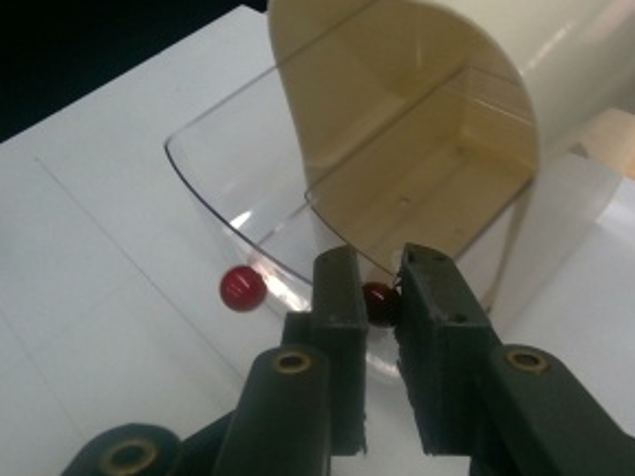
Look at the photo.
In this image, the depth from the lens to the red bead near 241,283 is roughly 169 millimeters.
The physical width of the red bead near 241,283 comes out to 16 millimeters.
